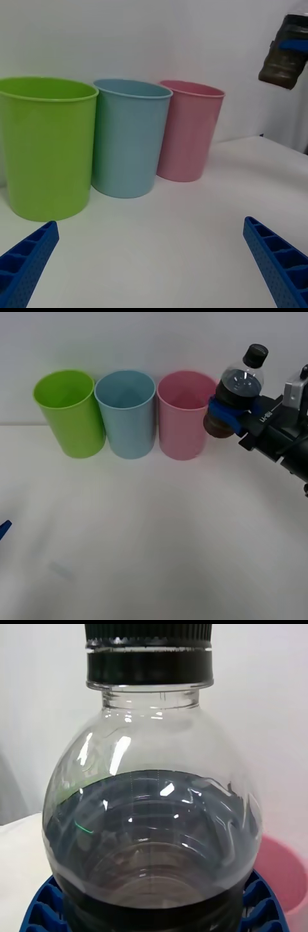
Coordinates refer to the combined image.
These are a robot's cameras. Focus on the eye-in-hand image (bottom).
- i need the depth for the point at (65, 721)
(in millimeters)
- 682 millimetres
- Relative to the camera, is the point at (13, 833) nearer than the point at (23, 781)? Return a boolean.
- True
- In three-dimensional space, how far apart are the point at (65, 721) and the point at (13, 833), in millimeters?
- 450 millimetres
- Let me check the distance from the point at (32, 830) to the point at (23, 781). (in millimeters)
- 269 millimetres
